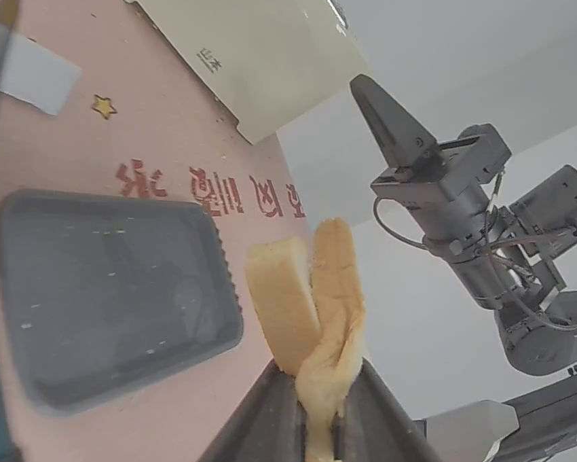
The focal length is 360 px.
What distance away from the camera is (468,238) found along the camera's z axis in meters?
0.285

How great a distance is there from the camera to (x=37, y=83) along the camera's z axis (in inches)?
6.55

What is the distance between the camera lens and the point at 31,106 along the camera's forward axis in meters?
0.174

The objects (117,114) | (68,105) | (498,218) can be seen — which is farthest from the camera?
(498,218)

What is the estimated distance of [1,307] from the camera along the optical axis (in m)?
0.137

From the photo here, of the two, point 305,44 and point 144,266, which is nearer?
point 144,266

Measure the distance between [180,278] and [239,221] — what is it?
0.343ft

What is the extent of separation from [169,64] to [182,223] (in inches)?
6.47

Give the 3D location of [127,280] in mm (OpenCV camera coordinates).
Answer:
(-94, 30, 201)

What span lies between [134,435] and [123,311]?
0.068 m

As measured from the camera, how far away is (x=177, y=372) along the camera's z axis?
207 millimetres

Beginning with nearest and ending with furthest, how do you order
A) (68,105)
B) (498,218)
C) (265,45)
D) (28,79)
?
(28,79) → (68,105) → (498,218) → (265,45)

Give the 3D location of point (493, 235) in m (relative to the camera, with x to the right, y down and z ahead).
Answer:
(0.181, 0.008, 0.286)

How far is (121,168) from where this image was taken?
0.744 ft

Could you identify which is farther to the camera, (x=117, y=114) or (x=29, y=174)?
(x=117, y=114)

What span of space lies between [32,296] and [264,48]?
0.293 m

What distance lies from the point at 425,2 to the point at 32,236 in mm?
736

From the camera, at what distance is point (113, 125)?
22.9 centimetres

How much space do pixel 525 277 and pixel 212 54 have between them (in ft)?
1.235

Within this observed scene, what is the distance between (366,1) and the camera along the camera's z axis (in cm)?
54.1

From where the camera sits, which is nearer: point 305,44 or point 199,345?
point 199,345

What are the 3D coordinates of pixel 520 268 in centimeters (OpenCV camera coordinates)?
(21.4, 4.0, 29.3)

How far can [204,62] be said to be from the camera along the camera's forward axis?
13.01 inches
